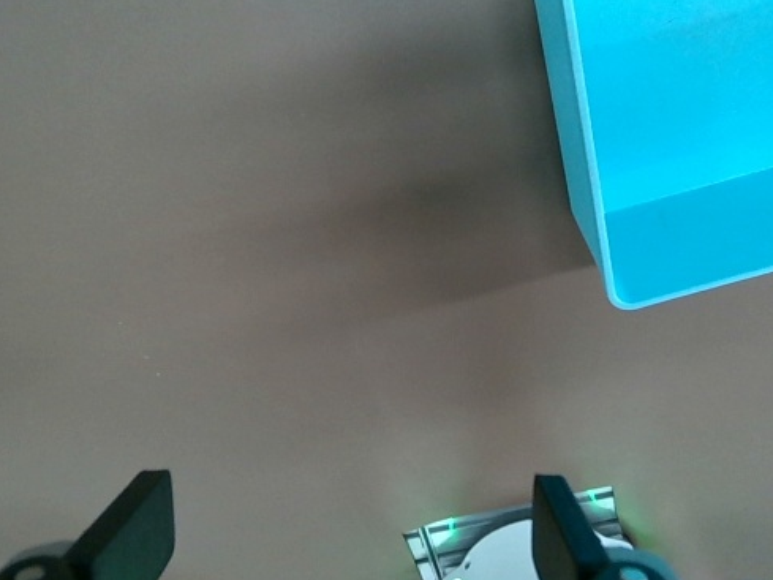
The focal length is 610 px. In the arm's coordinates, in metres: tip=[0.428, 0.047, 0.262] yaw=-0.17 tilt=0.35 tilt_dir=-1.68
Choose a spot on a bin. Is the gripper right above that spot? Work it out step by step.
Bin: pixel (585, 139)
Going straight down, the gripper lands at: (367, 178)
Error right in the image ≈ 0.108 m
Error up in the image ≈ 0.049 m
Image right, in the arm's axes = (cos(yaw), sin(yaw)) = (cos(-0.17), sin(-0.17)) = (0.986, -0.169)
Image up, in the arm's axes = (-sin(yaw), cos(yaw)) = (0.169, 0.986)
Move = error right × image right + error up × image up = 0.108 × (0.986, -0.169) + 0.049 × (0.169, 0.986) = (0.115, 0.030) m
Target = tip + move = (0.428, 0.047) + (0.115, 0.030) = (0.543, 0.077) m
Distance to move = √(0.115² + 0.030²) = 0.119 m
Lined up (within 0.02 m)? 0.119 ≥ 0.02, so no
